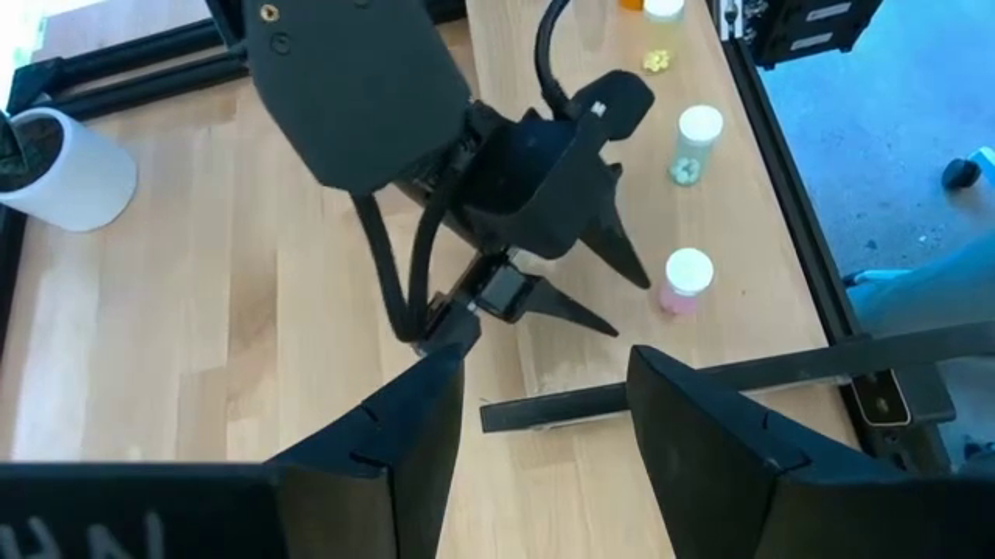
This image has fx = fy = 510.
Which side of the image centre is crowded by the white cap at (x=689, y=263), right or left?
right
Pulling the white cap at (x=689, y=263) to centre it in the picture: is the leading edge its left or right side?
left
If the small white bottle at (x=700, y=123) were knocked straight sideways toward the closer of the photo's left and right edges, which edge would it head for, left or right?
right
If one sentence says the small white bottle at (x=700, y=123) is not left of centre and another says the small white bottle at (x=700, y=123) is not right of centre, which sentence is wrong, the second or the first?
the second
Scanning this photo from top to bottom, which of the white cap at (x=689, y=263) or the small white bottle at (x=700, y=123) do you reach last?
the white cap
